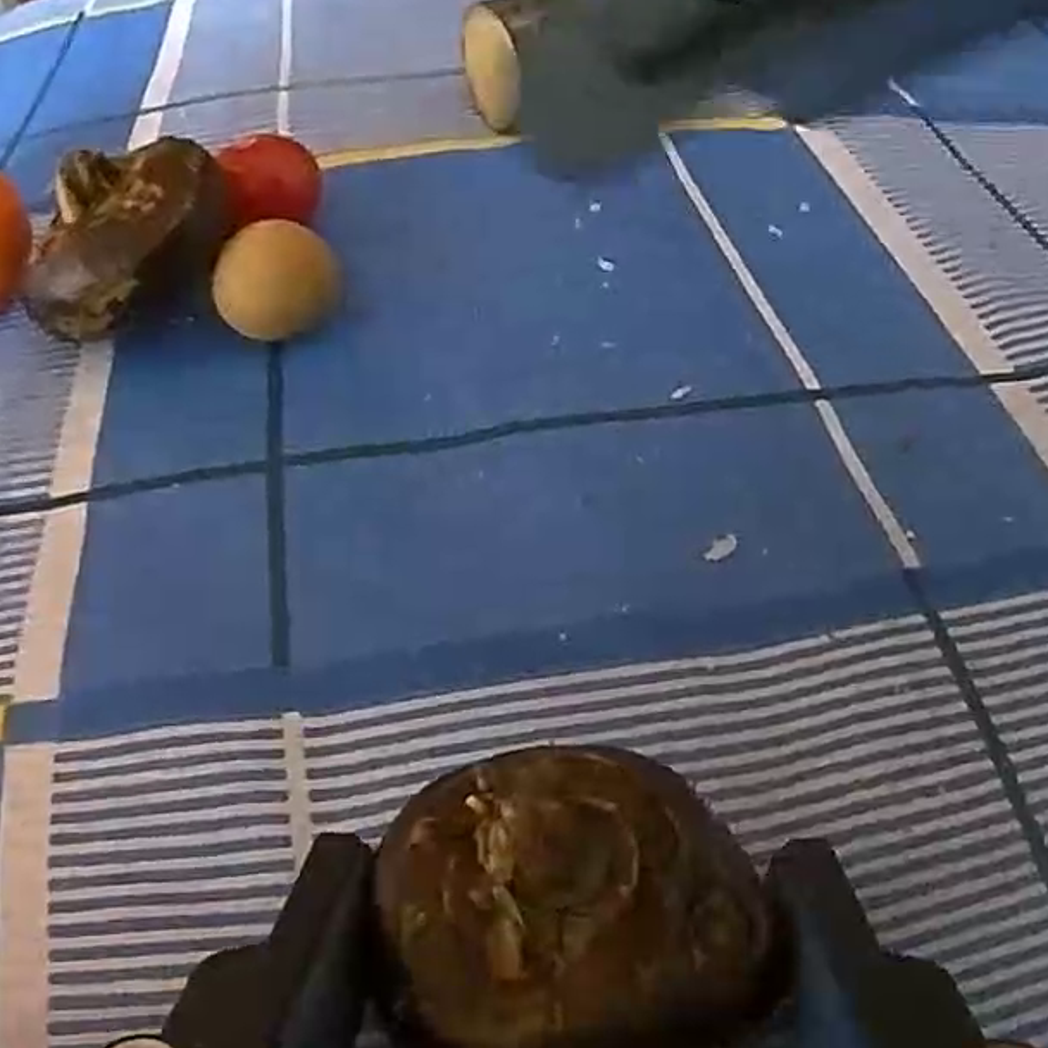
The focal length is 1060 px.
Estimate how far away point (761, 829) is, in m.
0.131
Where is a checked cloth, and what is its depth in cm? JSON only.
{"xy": [923, 423], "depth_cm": 18.2}
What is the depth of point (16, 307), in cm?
20.5
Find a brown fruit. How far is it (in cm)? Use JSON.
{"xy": [573, 931], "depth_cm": 9.8}
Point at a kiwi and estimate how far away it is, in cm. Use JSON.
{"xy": [276, 280], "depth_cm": 18.7}
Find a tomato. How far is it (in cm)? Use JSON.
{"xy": [271, 181], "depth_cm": 20.5}
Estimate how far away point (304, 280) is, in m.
0.189
